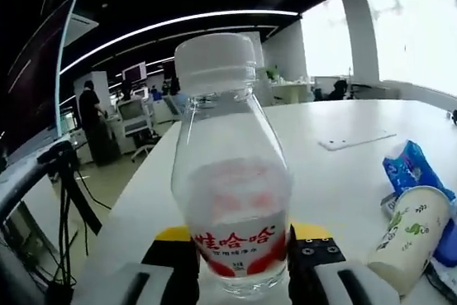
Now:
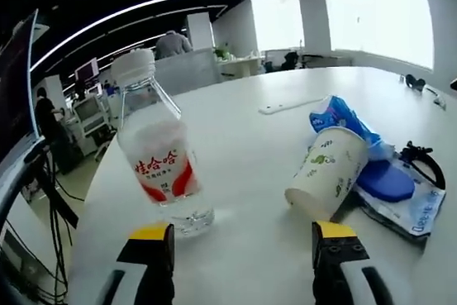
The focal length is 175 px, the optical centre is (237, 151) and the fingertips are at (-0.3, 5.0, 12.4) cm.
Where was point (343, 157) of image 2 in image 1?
[435, 225]
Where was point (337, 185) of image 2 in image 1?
[426, 259]
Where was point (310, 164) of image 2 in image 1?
[404, 233]
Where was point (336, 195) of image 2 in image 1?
[419, 271]
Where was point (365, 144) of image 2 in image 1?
[448, 205]
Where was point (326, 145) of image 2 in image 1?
[421, 211]
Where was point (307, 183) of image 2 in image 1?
[401, 258]
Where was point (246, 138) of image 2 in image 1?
[309, 177]
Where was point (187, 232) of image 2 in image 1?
[242, 295]
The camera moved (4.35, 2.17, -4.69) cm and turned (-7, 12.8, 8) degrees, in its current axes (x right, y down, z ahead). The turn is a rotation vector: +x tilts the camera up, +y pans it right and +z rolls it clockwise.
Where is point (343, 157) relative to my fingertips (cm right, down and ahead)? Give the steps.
Same point in image 1: (435, 225)
Lens distortion: too large to triangulate
Estimated depth ~ 14.0 cm
Right of the camera ~ 9.7 cm
Down from the camera ~ 0.6 cm
From the fingertips = (right, down, depth) - fingertips = (9.7, 0.6, 14.0) - (-0.3, 5.0, 12.4) = (10.0, -4.4, 1.6) cm
If I closed now, would that point be between the fingertips? no
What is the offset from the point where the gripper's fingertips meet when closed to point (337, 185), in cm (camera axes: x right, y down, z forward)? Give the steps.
Same point in image 1: (426, 259)
Lens distortion: too large to triangulate
Estimated depth ~ 13.1 cm
Right of the camera ~ 8.5 cm
Down from the camera ~ 3.0 cm
From the fingertips = (right, down, depth) - fingertips = (8.5, 3.0, 13.1) - (-0.3, 5.0, 12.4) = (8.8, -2.0, 0.7) cm
If I closed now, would that point be between the fingertips? no
